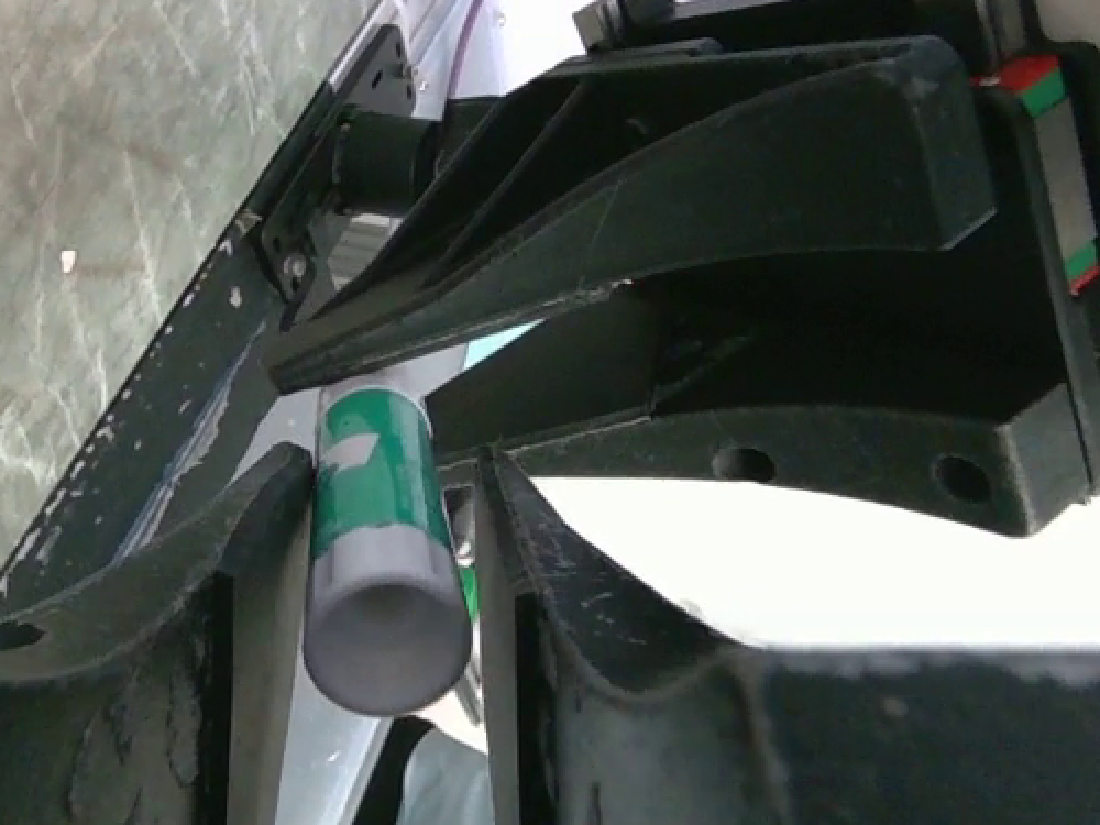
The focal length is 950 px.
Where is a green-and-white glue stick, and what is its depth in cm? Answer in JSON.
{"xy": [383, 603], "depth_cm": 11.1}
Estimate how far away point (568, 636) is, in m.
0.076
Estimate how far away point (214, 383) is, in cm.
52.7
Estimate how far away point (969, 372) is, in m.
0.130
